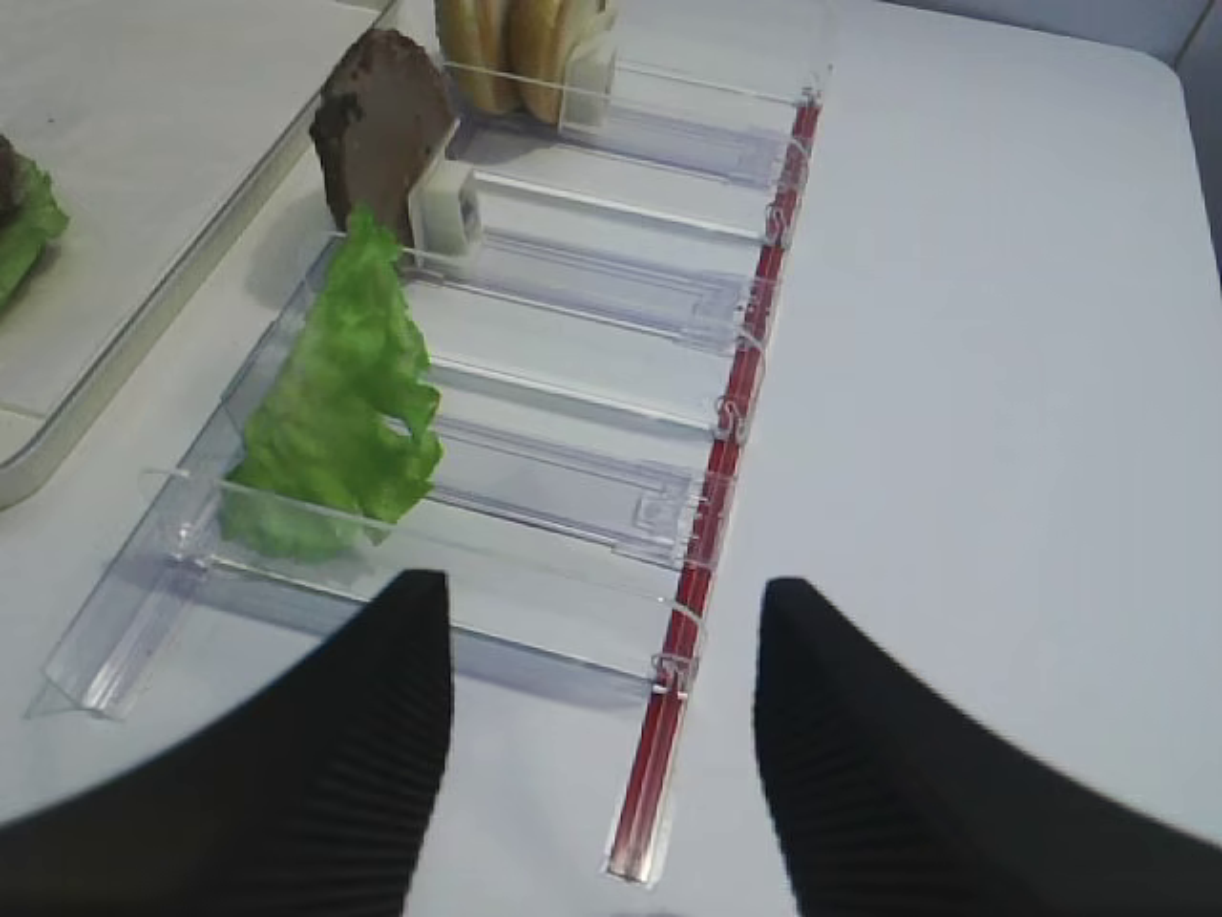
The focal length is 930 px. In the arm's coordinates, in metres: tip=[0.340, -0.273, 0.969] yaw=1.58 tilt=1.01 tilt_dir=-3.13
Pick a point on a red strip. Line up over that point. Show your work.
Red strip: at (736, 409)
Spot straight below the gripper: (609, 884)
Offset right in the picture ≈ 0.051 m
Offset up in the picture ≈ 0.173 m
Picture right, in the arm's axes = (cos(yaw), sin(yaw)) = (cos(1.58), sin(1.58)) = (-0.009, 1.000)
Picture up, in the arm's axes = (-sin(yaw), cos(yaw)) = (-1.000, -0.009)
Move = offset right * picture right + offset up * picture up = 0.051 * (-0.009, 1.000) + 0.173 * (-1.000, -0.009) = (-0.173, 0.049) m
New position = tip + move = (0.340, -0.273) + (-0.173, 0.049) = (0.167, -0.224) m
Length of the move = sqrt((-0.173)^2 + 0.049^2) = 0.180 m
Already lined up (within 0.02 m)? 0.180 >= 0.02, so no
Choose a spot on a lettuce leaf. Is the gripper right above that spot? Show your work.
Lettuce leaf: at (346, 392)
Spot straight below the gripper: (609, 884)
Offset right in the picture ≈ -0.079 m
Offset up in the picture ≈ 0.124 m
Picture right, in the arm's axes = (cos(yaw), sin(yaw)) = (cos(1.58), sin(1.58)) = (-0.009, 1.000)
Picture up, in the arm's axes = (-sin(yaw), cos(yaw)) = (-1.000, -0.009)
Move = offset right * picture right + offset up * picture up = -0.079 * (-0.009, 1.000) + 0.124 * (-1.000, -0.009) = (-0.123, -0.080) m
New position = tip + move = (0.340, -0.273) + (-0.123, -0.080) = (0.217, -0.353) m
Length of the move = sqrt((-0.123)^2 + (-0.080)^2) = 0.147 m
Lined up (within 0.02 m)? 0.147 >= 0.02, so no
